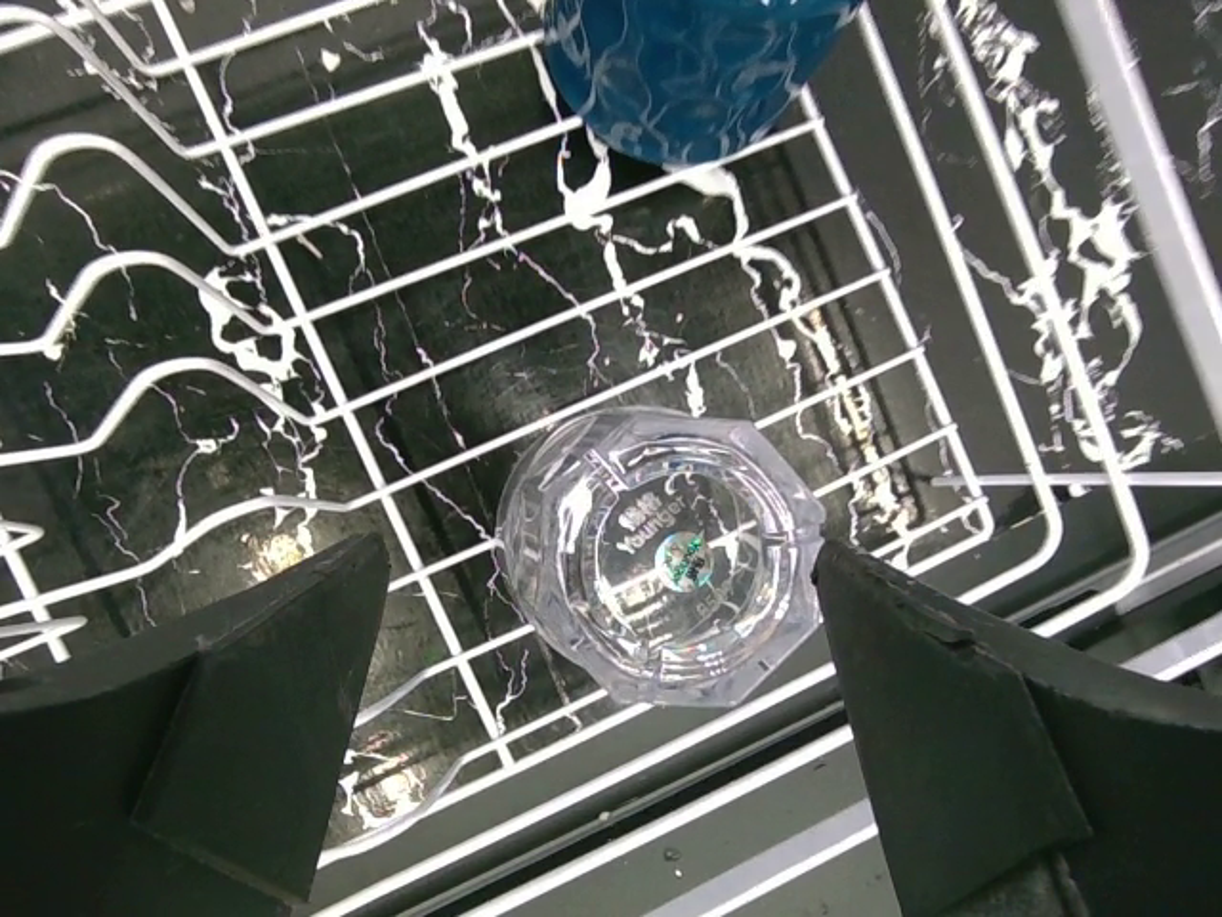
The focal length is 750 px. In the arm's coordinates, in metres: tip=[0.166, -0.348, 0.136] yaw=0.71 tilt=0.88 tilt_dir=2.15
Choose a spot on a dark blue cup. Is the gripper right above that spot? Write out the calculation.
Dark blue cup: pixel (676, 81)
Going straight down, the gripper lands at: (595, 554)
Error right in the picture ≈ 0.025 m
Error up in the picture ≈ 0.126 m
Picture right, in the arm's axes = (cos(yaw), sin(yaw)) = (cos(0.71), sin(0.71)) = (0.758, 0.652)
Picture up, in the arm's axes = (-sin(yaw), cos(yaw)) = (-0.652, 0.758)
Move = error right × picture right + error up × picture up = 0.025 × (0.758, 0.652) + 0.126 × (-0.652, 0.758) = (-0.063, 0.112) m
Goal = tip + move = (0.166, -0.348) + (-0.063, 0.112) = (0.103, -0.236) m
Distance to move = √((-0.063)² + 0.112²) = 0.129 m
Lined up (within 0.02 m)? 0.129 ≥ 0.02, so no
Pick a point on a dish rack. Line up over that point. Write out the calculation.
Dish rack: pixel (927, 539)
Going straight down, the gripper lands at: (595, 554)
Error right in the picture ≈ 0.146 m
Error up in the picture ≈ -0.007 m, after correcting for the viewing angle (in raw pixels, the point is above the landing spot)
Picture right, in the arm's axes = (cos(yaw), sin(yaw)) = (cos(0.71), sin(0.71)) = (0.758, 0.652)
Picture up, in the arm's axes = (-sin(yaw), cos(yaw)) = (-0.652, 0.758)
Move = error right × picture right + error up × picture up = 0.146 × (0.758, 0.652) + (-0.007) × (-0.652, 0.758) = (0.115, 0.090) m
Goal = tip + move = (0.166, -0.348) + (0.115, 0.090) = (0.281, -0.258) m
Distance to move = √(0.115² + 0.090²) = 0.146 m
Already lined up (within 0.02 m)? 0.146 ≥ 0.02, so no
